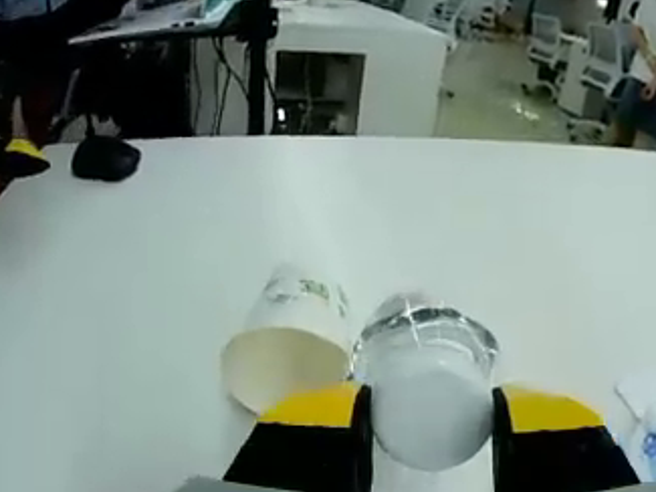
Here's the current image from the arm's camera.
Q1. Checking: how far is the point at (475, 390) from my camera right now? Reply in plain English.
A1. It's 9.8 cm away.

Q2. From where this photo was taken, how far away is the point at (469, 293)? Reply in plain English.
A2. It's roughly 34.2 cm from the lens.

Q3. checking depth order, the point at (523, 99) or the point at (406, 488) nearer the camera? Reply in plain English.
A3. The point at (406, 488) is closer.

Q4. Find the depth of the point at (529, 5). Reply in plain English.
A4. The depth is 435.3 cm.

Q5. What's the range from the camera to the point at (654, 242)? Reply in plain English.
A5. Maybe 40.5 cm.

